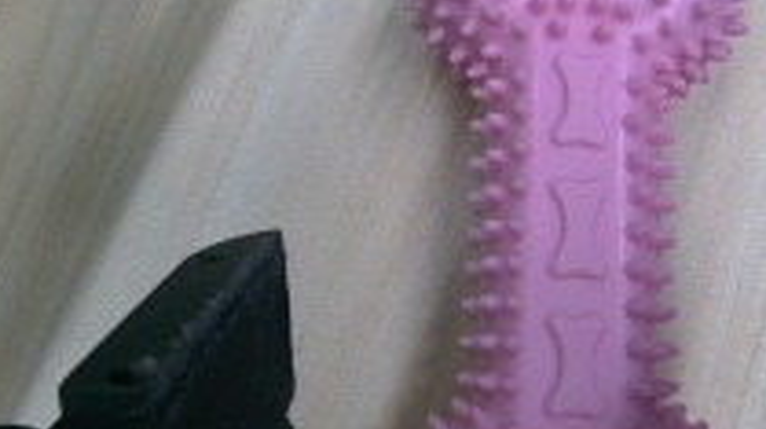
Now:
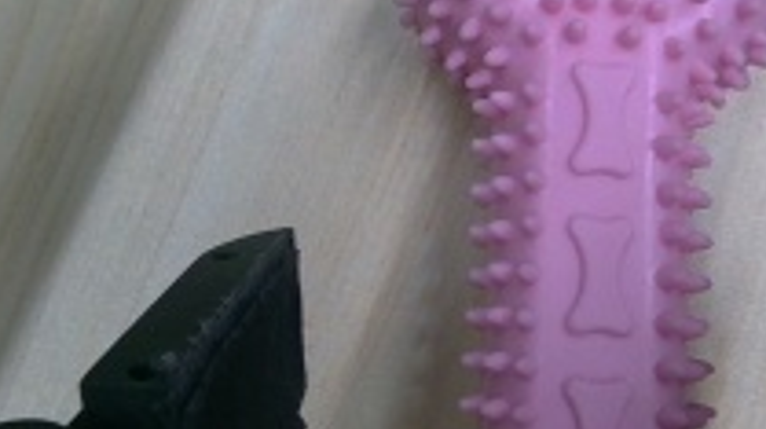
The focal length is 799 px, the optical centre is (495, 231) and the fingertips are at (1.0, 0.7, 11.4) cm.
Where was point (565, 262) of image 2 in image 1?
[548, 217]
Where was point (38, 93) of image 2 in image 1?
[99, 89]
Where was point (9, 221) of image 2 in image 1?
[71, 198]
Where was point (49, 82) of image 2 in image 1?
[108, 80]
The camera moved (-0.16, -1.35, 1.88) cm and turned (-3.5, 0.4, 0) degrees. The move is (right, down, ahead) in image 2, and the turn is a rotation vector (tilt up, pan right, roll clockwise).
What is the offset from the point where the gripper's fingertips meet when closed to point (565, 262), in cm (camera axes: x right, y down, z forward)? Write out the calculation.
In image 1: (548, 217)
Lens distortion: small
Without the rotation = (548, 217) rotated by (3.5, -0.4, 0) degrees = (543, 168)
Parallax in y = 168 − 262 = -94 px
Pixels from centre = 168 − 231 = -63 px
Depth = (focal length × move down − pixels from centre × move ahead) ÷ parallax = (799 × (-1.35) − (-63) × 1.88) ÷ (-94) = (-1078.65 − (-118.44)) ÷ (-94) = -960.21 ÷ (-94) = 10.2 cm
Right of the camera = (x − centre x) × depth ÷ focal length = (565 − 495) × 10.2 ÷ 799 = 0.9 cm
Down from the camera = (y − centre y) × depth ÷ focal length = (262 − 231) × 10.2 ÷ 799 = 0.4 cm
From the fingertips = (right, down, depth) − fingertips = (0.9, 0.4, 10.2) − (1.0, 0.7, 11.4) = (-0.1, -0.3, -1.2) cm
Between the fingers? yes
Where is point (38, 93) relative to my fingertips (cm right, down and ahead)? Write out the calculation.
In image 1: (99, 89)
Lens distortion: small
Without the rotation = (99, 89) rotated by (3.5, -0.4, 0) degrees = (87, 37)
Parallax in y = 37 − 93 = -56 px
Pixels from centre = 37 − 231 = -194 px
Depth = (focal length × move down − pixels from centre × move ahead) ÷ parallax = (799 × (-1.35) − (-194) × 1.88) ÷ (-56) = (-1078.65 − (-364.72)) ÷ (-56) = -713.93 ÷ (-56) = 12.7 cm
Right of the camera = (x − centre x) × depth ÷ focal length = (38 − 495) × 12.7 ÷ 799 = -7.3 cm
Down from the camera = (y − centre y) × depth ÷ focal length = (93 − 231) × 12.7 ÷ 799 = -2.2 cm
From the fingertips = (right, down, depth) − fingertips = (-7.3, -2.2, 12.7) − (1.0, 0.7, 11.4) = (-8.3, -2.9, 1.3) cm
Between the fingers? no
